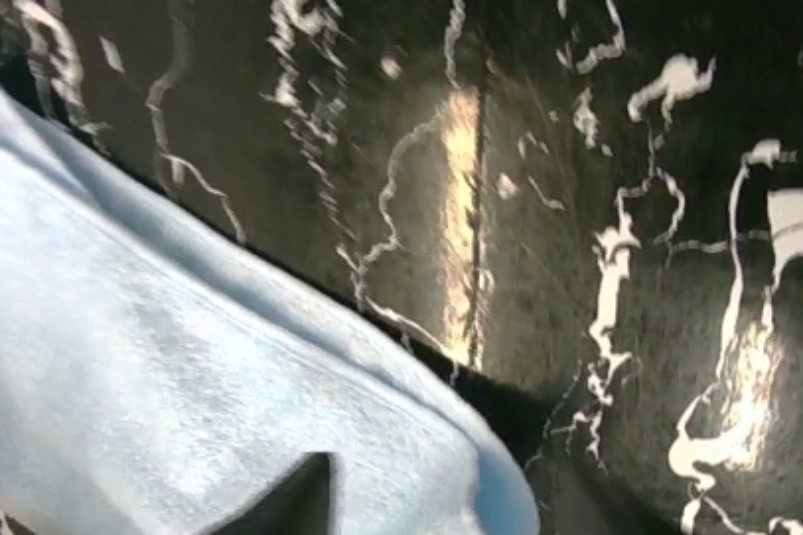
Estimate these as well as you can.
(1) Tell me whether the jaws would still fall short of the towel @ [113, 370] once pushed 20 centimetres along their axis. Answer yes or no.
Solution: no
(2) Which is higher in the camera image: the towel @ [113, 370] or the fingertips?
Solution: the towel @ [113, 370]
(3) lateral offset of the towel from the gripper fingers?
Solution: 12.7 centimetres to the left
